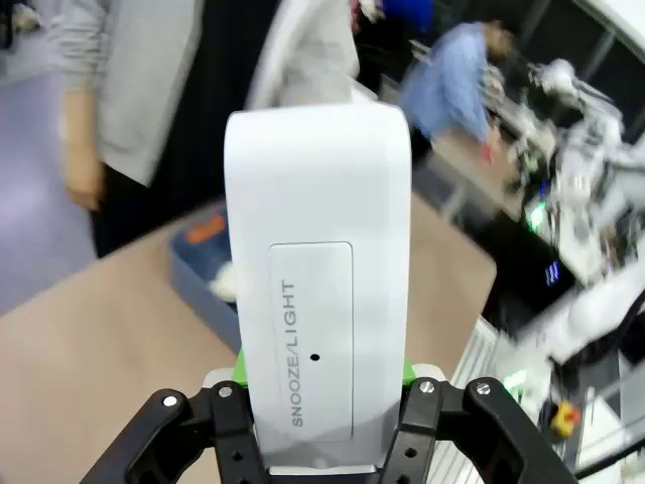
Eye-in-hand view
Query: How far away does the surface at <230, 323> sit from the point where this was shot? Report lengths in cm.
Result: The z-distance from the camera to the surface at <230, 323> is 50.4 cm.
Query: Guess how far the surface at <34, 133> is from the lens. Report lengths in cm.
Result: The z-distance from the camera to the surface at <34, 133> is 177.0 cm.
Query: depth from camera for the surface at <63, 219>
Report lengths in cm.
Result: Measured from the camera, the surface at <63, 219> is 152.0 cm away.
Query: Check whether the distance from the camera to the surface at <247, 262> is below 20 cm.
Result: Yes
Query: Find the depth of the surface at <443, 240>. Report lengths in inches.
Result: Measured from the camera, the surface at <443, 240> is 38.8 in away.
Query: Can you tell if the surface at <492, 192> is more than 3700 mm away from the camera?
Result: No
